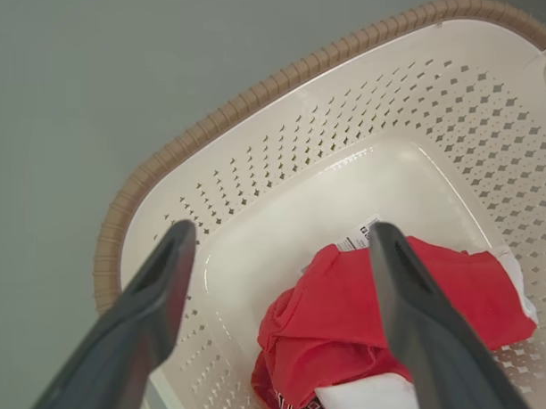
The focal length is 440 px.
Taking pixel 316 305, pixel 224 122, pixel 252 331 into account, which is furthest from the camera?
pixel 252 331

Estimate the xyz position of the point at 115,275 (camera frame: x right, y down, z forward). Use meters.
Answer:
(-0.076, 0.035, 0.210)

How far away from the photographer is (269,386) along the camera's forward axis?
31.0cm

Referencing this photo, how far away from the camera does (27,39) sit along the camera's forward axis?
1.290 ft

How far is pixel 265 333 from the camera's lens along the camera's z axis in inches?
11.51

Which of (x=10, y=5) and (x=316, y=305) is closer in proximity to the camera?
(x=316, y=305)

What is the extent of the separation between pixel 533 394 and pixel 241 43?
362 millimetres

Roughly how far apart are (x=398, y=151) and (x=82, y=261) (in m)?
0.287

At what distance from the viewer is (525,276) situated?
1.046 ft

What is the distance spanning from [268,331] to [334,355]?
49 millimetres

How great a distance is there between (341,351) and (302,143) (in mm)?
155

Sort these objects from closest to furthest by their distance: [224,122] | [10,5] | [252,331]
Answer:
[224,122], [252,331], [10,5]

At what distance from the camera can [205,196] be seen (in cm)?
28.4

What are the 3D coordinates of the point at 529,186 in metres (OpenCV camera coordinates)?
(0.187, -0.013, 0.310)

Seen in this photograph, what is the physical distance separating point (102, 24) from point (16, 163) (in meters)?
0.148

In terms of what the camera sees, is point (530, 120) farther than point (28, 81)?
No

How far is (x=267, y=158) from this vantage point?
31.1 cm

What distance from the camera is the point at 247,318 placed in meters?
0.346

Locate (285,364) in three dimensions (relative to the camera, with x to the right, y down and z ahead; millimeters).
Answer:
(9, 102, 270)

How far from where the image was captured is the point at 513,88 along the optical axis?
284mm

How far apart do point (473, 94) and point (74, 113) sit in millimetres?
326

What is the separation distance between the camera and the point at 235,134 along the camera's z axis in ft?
0.824
